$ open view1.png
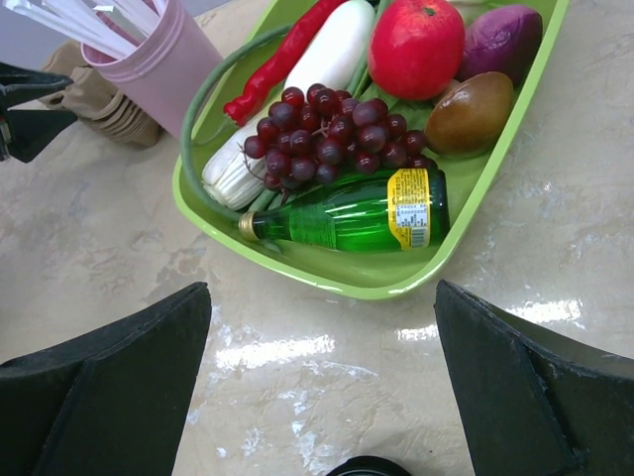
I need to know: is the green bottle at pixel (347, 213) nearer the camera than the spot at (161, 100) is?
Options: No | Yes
Yes

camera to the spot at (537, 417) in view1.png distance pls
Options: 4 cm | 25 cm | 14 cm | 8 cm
8 cm

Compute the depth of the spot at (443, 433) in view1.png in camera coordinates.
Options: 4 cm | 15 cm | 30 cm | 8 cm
30 cm

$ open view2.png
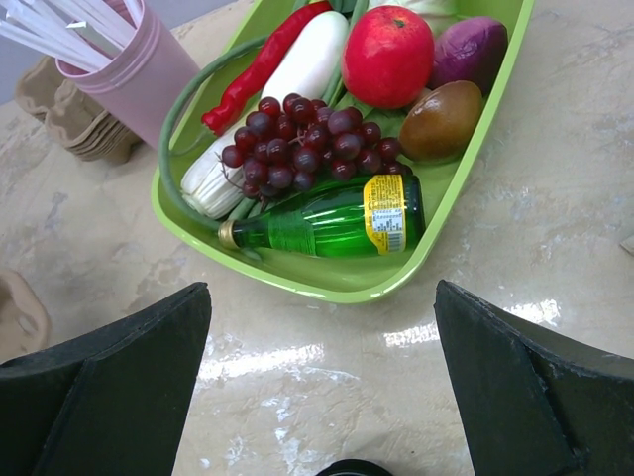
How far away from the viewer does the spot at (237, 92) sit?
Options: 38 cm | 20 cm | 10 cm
38 cm

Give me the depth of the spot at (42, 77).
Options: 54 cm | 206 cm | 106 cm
54 cm

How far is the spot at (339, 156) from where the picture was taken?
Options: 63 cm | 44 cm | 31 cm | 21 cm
31 cm

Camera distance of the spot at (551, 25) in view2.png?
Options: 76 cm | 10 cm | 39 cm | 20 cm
39 cm

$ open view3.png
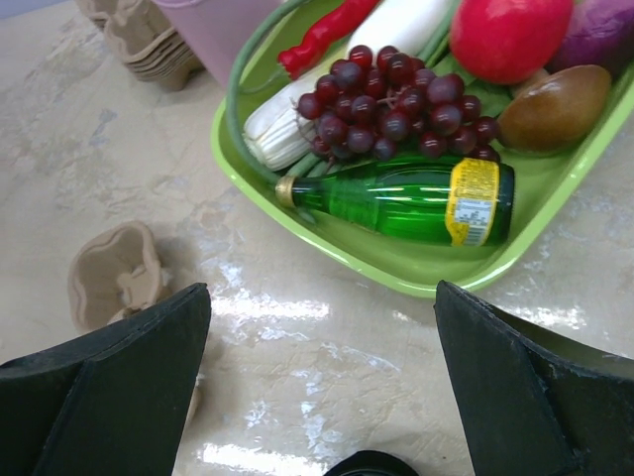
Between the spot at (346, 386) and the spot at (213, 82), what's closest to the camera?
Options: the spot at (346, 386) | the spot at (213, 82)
the spot at (346, 386)

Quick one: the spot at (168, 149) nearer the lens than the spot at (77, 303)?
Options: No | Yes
No

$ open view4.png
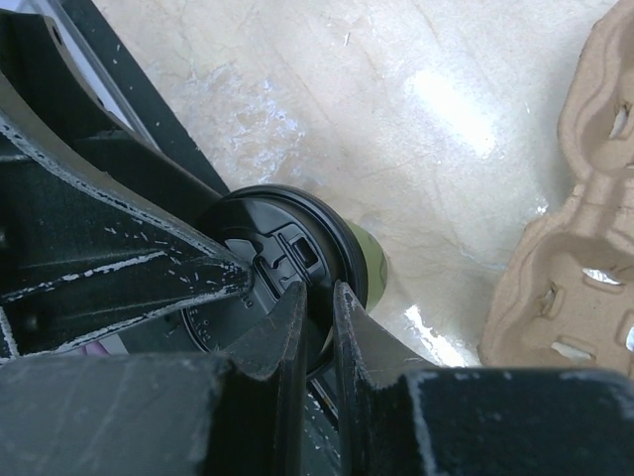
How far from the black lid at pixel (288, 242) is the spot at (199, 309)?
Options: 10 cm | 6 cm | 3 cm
6 cm

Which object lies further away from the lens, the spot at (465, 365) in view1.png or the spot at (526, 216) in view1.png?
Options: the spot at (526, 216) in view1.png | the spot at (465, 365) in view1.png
the spot at (526, 216) in view1.png

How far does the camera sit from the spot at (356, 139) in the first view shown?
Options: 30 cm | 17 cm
30 cm

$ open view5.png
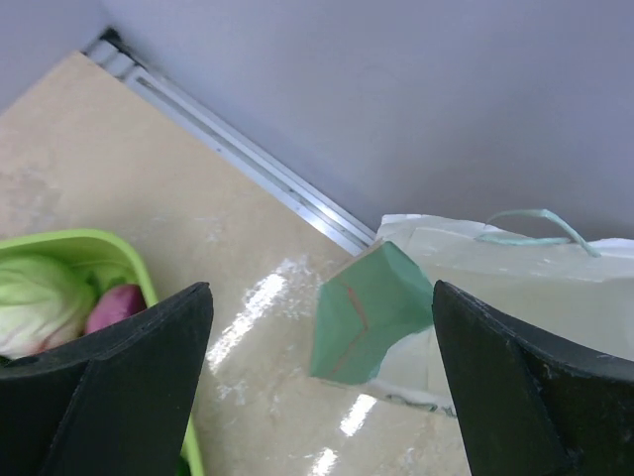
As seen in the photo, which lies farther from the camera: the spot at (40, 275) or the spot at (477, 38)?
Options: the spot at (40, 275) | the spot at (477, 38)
the spot at (40, 275)

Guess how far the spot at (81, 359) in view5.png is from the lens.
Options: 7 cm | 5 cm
7 cm

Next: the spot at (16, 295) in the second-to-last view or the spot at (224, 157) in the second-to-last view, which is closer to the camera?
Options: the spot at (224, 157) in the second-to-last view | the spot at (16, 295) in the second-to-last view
the spot at (16, 295) in the second-to-last view

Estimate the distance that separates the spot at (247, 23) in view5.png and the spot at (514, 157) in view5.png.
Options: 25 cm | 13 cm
25 cm

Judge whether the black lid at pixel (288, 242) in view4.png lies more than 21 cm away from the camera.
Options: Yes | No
No

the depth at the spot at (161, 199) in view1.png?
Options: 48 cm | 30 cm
48 cm

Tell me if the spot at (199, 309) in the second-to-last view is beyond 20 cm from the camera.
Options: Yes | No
No

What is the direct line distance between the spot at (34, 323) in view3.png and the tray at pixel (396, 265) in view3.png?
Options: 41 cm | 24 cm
41 cm

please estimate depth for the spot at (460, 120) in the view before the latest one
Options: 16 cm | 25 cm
25 cm

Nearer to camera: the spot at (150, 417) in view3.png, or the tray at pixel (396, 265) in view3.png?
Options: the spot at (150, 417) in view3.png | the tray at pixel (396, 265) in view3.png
the spot at (150, 417) in view3.png

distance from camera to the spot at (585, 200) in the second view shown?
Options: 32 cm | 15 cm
32 cm

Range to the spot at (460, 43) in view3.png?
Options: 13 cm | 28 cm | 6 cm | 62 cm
28 cm

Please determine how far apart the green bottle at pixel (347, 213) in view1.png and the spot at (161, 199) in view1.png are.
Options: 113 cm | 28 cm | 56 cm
28 cm

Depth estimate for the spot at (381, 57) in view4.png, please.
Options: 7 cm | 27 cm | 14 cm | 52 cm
27 cm

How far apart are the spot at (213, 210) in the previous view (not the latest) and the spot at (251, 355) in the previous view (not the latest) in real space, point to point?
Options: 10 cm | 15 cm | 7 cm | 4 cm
10 cm

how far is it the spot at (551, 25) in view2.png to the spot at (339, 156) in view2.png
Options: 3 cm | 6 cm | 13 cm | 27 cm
27 cm

